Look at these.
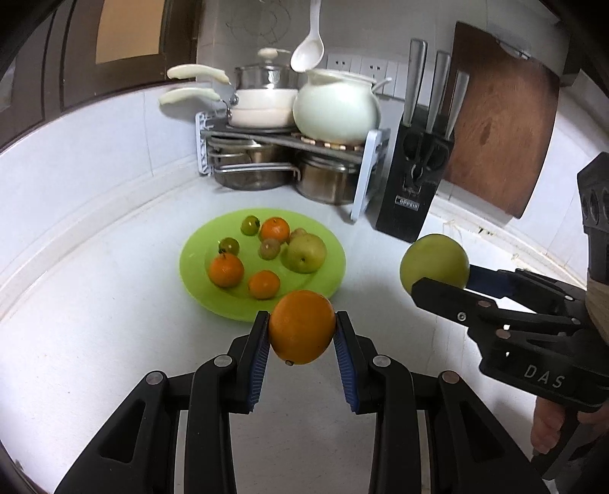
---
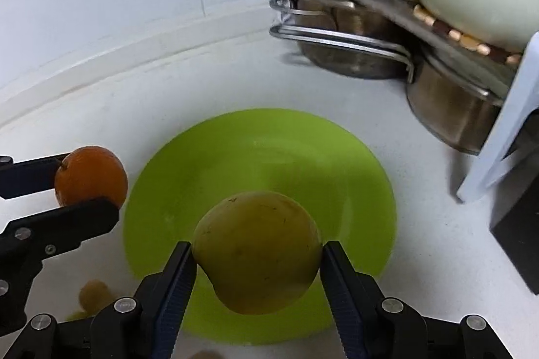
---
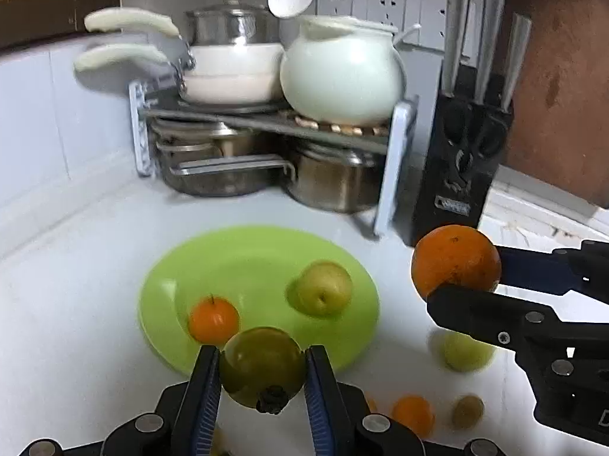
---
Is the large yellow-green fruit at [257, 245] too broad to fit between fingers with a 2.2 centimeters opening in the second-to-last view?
Yes.
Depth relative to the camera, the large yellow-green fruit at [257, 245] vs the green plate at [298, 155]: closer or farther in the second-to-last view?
Closer.
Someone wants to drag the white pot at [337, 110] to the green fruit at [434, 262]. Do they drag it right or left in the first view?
Right.
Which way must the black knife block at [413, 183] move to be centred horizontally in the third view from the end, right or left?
Left.
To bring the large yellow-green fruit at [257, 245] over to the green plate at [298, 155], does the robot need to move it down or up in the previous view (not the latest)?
Up.
